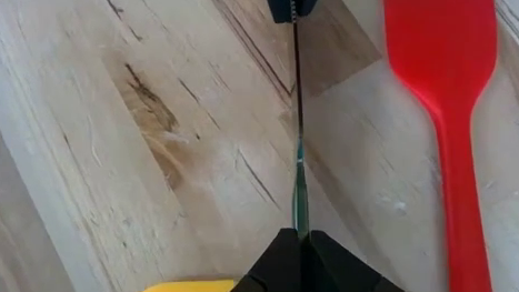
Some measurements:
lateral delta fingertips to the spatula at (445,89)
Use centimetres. 5.1 cm right
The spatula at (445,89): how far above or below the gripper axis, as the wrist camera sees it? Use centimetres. 4.6 cm up
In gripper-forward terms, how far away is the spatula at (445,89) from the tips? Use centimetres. 3.4 cm
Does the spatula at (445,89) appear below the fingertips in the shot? no
